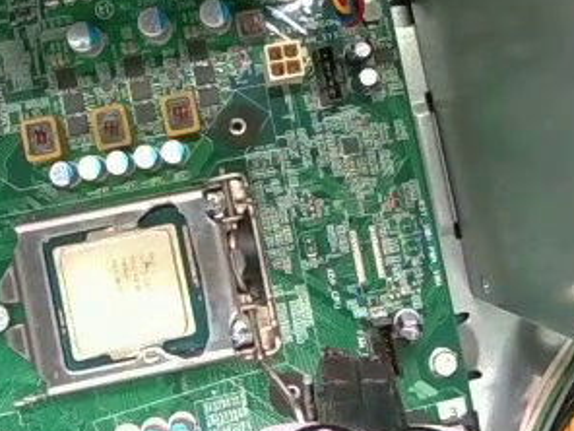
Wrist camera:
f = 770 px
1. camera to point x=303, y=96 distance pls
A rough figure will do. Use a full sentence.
Point x=303, y=96 has a depth from the camera of 22 cm.
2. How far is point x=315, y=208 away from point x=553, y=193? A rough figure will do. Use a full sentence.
The actual distance between point x=315, y=208 and point x=553, y=193 is close to 8 cm.
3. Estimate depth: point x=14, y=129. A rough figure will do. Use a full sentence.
Seen from the camera, point x=14, y=129 lies at a depth of 21 cm.
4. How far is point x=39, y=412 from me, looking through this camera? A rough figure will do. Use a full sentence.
The camera sees point x=39, y=412 at a depth of 21 cm.
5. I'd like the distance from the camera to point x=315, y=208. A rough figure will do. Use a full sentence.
Point x=315, y=208 is at a depth of 22 cm.
